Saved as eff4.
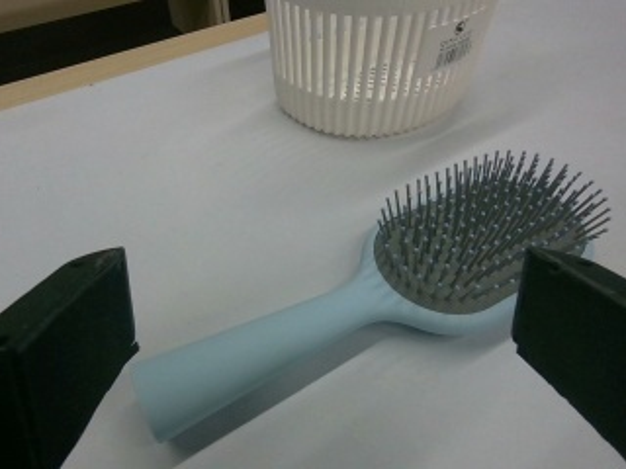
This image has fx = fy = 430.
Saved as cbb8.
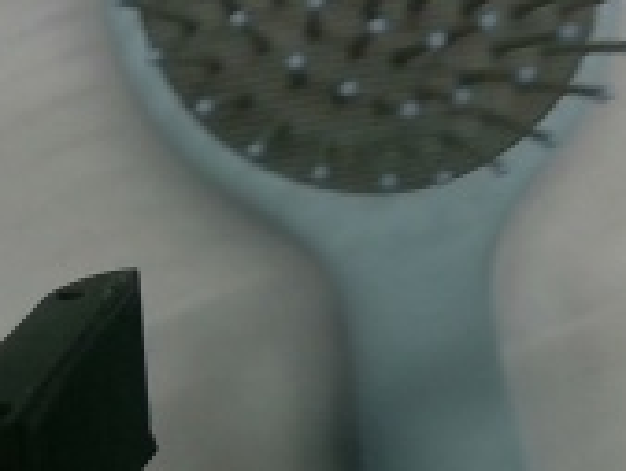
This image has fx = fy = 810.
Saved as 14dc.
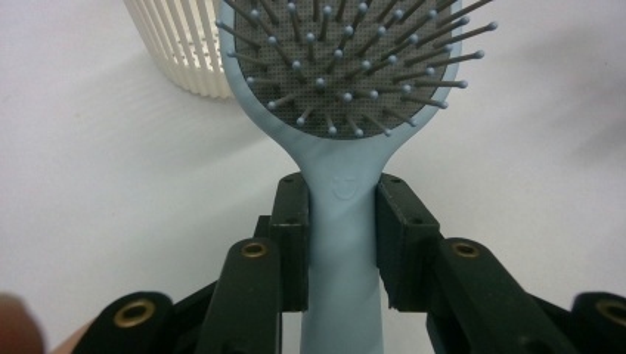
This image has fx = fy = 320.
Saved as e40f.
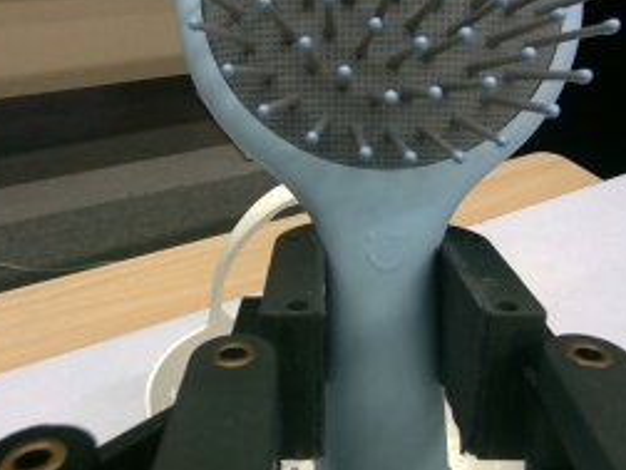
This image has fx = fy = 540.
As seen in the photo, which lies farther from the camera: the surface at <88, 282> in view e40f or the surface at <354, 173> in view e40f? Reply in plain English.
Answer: The surface at <88, 282> in view e40f, by depth.
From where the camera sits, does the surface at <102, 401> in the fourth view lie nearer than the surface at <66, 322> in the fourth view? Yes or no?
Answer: yes
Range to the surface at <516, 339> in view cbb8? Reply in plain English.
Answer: I'd estimate 13.5 centimetres.
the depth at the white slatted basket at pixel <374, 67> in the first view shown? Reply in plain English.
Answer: Its depth is about 24.3 centimetres.
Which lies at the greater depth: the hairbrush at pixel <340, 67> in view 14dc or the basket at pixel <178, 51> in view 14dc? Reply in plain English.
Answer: The basket, by depth.
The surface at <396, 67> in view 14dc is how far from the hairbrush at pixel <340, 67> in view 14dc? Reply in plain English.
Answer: Looks like 1.5 centimetres.
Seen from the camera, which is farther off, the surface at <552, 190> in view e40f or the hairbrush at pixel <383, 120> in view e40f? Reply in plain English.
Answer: Farther: the surface at <552, 190> in view e40f
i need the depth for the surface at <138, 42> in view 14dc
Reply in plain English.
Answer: Estimated at 26.5 centimetres.
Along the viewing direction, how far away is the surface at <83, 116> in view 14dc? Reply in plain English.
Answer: It's about 22.7 centimetres away.
